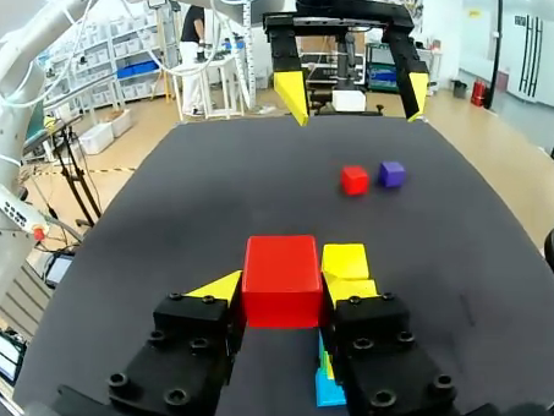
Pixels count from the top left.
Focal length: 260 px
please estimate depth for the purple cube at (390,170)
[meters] 0.375
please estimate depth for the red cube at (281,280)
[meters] 0.088
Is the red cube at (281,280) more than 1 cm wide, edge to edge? yes
